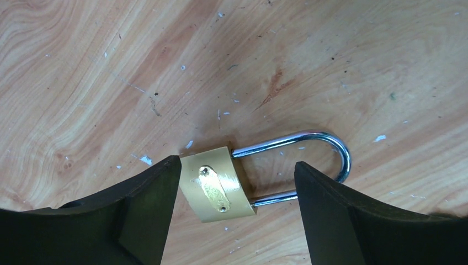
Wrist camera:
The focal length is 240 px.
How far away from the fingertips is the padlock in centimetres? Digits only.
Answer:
2.5
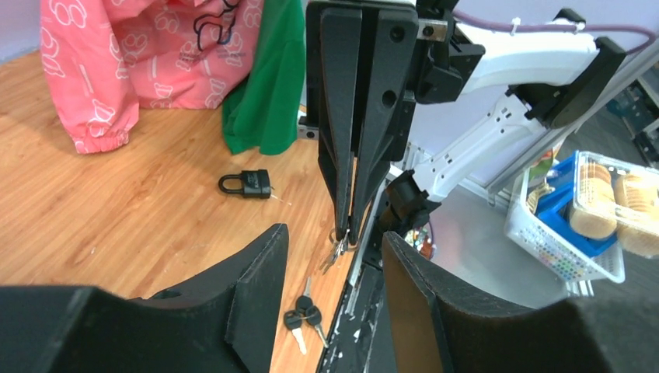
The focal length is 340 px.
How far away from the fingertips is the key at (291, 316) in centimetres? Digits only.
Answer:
39.8
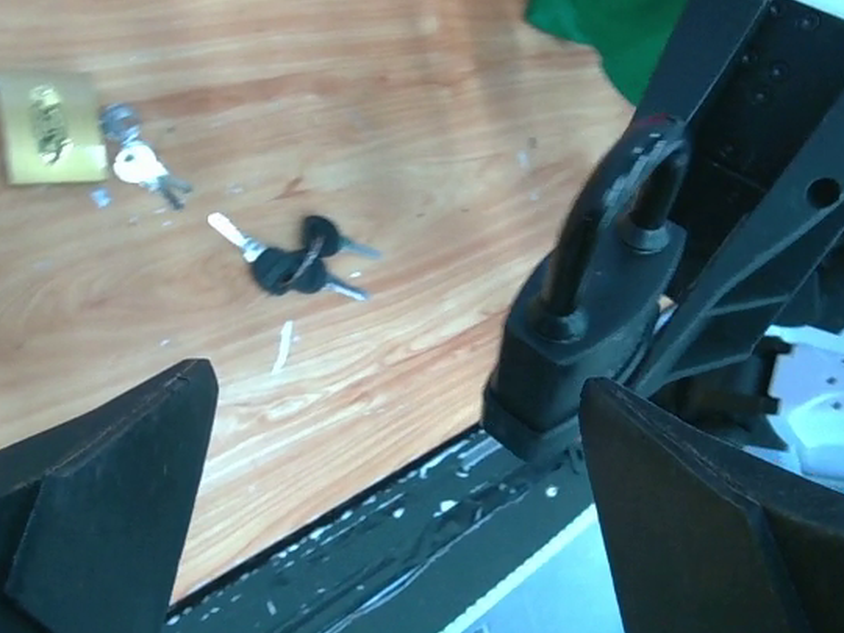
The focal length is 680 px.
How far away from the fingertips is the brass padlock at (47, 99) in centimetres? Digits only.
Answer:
27.7
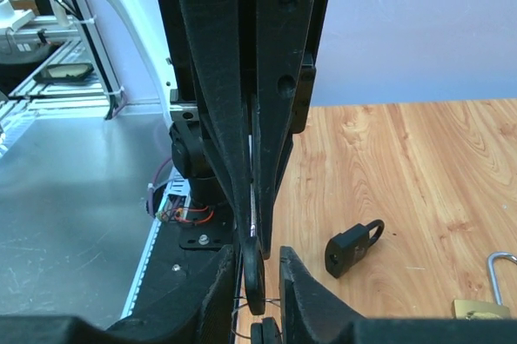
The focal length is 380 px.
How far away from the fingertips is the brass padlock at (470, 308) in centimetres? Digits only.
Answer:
34.0
